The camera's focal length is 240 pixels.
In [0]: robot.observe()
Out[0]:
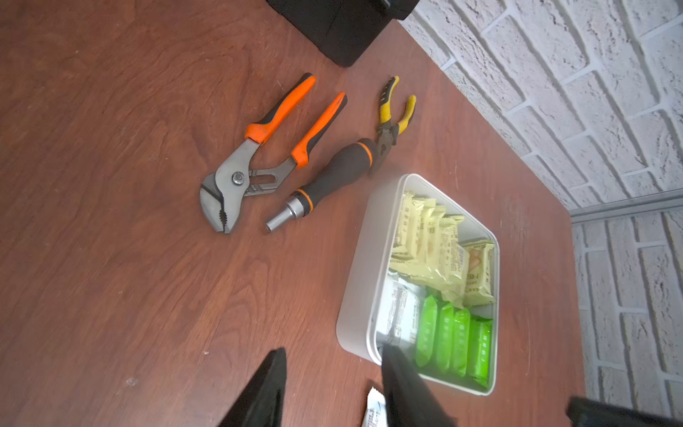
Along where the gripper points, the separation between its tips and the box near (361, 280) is 125 millimeters.
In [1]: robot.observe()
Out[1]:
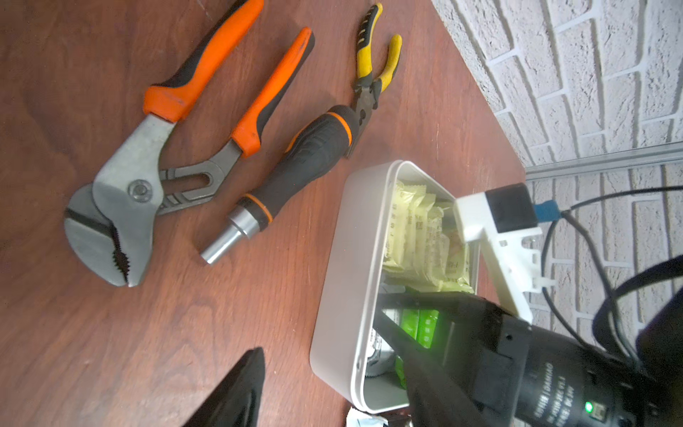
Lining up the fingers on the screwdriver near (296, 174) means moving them 29 millimeters left and 38 millimeters up.
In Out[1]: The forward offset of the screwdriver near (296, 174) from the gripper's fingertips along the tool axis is 100 millimeters.
